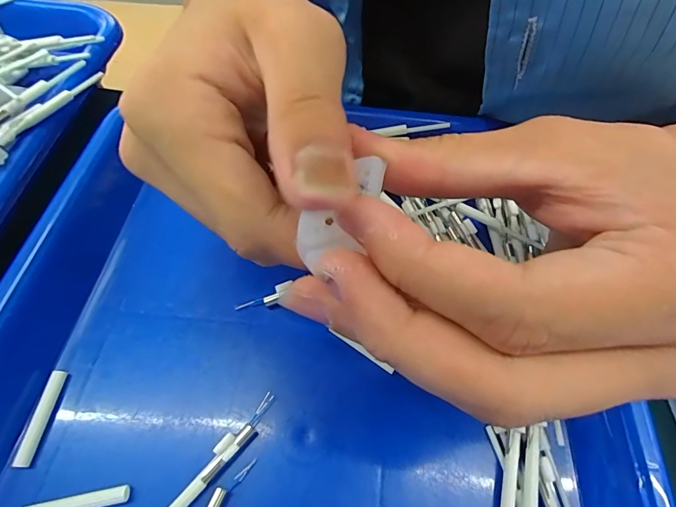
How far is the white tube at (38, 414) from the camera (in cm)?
15.6
